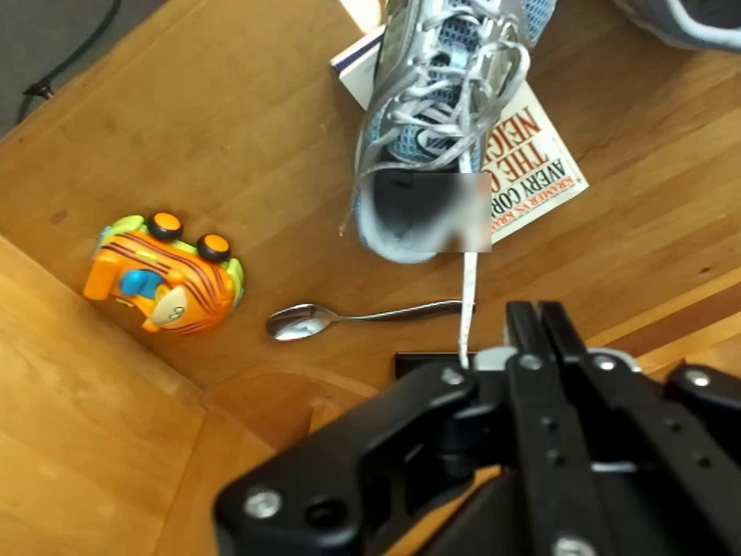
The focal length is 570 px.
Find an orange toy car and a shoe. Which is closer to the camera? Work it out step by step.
Orange toy car: pixel (175, 279), depth ≈ 47.1 cm
Shoe: pixel (453, 60), depth ≈ 30.4 cm
Comparison: 30.4 < 47.1
Closer: shoe
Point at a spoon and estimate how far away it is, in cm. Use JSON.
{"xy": [296, 323], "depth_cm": 55.4}
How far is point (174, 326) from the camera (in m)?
0.494
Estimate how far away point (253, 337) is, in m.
0.582
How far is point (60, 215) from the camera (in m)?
0.496
